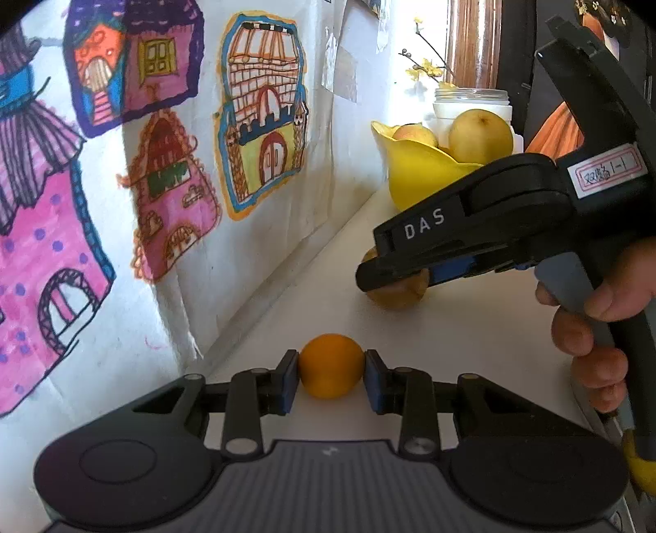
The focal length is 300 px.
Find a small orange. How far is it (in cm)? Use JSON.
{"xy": [331, 361], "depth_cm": 13.3}
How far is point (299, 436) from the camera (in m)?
0.134
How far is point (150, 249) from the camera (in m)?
0.091
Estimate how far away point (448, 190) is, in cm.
10.4
